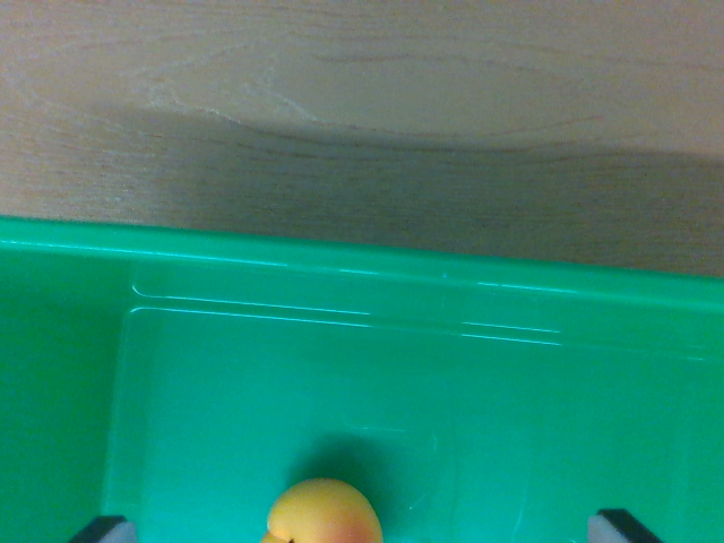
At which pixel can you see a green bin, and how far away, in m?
[339, 267], 0.251 m

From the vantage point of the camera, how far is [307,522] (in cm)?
32.4

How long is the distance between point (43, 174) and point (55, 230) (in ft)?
0.512

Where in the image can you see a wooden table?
[362,103]

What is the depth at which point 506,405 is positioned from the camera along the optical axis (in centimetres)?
37.2

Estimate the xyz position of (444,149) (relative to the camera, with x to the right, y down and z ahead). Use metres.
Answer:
(0.043, -0.071, 0.382)

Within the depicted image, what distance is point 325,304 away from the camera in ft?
1.180

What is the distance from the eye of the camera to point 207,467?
0.373m

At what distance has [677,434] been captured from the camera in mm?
371

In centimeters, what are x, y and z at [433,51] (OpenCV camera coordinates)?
(3.7, -12.5, 38.3)

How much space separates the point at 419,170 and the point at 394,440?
0.148 metres

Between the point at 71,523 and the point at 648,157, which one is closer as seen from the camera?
the point at 71,523

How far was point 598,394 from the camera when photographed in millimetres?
371

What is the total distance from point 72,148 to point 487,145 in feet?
0.750

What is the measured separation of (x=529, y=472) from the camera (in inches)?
14.59

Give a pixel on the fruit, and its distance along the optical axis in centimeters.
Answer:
(324,510), 32.7 centimeters

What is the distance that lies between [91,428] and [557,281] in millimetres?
247

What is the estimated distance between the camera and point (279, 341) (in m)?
0.375

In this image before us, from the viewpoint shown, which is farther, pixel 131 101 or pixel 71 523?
pixel 131 101
